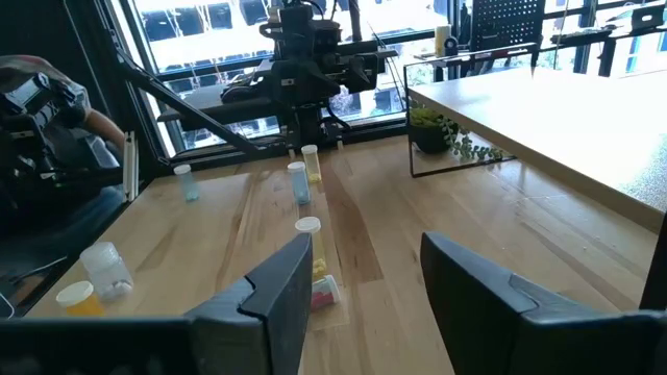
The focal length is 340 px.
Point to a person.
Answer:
(105, 129)

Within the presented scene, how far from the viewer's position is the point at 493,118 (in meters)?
0.315

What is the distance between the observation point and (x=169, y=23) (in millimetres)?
3561

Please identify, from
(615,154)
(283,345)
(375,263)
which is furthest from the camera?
(375,263)

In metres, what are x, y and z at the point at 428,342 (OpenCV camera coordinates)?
(0.073, 0.128, 0.279)

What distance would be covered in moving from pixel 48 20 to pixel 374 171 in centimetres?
64.2

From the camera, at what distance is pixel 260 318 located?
0.057m

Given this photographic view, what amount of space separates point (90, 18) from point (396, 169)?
1.993 feet

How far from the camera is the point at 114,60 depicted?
2.052ft

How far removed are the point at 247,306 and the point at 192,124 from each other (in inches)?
29.20

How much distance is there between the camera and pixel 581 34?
7.789 feet

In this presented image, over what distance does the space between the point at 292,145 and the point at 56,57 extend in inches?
18.30

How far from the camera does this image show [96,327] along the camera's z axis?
0.035 metres

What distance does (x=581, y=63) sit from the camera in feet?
9.426

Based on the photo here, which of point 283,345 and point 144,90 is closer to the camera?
point 283,345

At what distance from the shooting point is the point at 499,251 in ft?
1.201

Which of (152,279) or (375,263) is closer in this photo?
(375,263)

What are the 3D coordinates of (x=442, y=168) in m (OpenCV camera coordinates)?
(0.173, -0.033, 0.576)
